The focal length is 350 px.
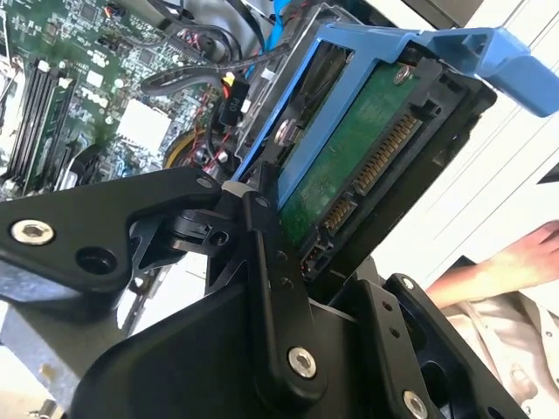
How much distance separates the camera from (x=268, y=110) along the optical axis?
23.8cm

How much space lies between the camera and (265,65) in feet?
0.872

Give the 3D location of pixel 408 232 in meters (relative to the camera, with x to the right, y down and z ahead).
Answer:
(0.175, 0.033, 0.465)

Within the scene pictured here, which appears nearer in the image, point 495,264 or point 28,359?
point 28,359

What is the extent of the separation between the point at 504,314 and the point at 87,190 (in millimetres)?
875

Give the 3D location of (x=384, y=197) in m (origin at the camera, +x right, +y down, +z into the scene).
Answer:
(0.030, -0.003, 0.096)

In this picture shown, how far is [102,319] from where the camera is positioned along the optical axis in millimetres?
68

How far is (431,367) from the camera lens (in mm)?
100

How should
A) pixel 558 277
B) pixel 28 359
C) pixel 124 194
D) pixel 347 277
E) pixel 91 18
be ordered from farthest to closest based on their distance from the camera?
pixel 558 277, pixel 91 18, pixel 347 277, pixel 124 194, pixel 28 359

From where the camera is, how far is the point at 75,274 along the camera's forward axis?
0.205 feet

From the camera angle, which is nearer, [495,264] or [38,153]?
[38,153]

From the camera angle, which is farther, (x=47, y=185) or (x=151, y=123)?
(x=47, y=185)

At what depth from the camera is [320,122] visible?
0.421ft

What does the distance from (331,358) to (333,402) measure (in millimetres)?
11

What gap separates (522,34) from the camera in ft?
1.128

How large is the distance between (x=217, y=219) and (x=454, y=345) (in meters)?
0.078

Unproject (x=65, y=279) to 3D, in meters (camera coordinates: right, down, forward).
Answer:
(-0.038, 0.013, 0.061)

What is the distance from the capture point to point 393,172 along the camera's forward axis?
0.308 ft

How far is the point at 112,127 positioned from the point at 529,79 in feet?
1.240

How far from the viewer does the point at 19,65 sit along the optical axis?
335 mm

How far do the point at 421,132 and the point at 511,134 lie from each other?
0.395 m

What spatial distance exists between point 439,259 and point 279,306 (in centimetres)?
48.2

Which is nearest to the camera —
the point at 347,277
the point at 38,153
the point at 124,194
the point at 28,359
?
the point at 28,359
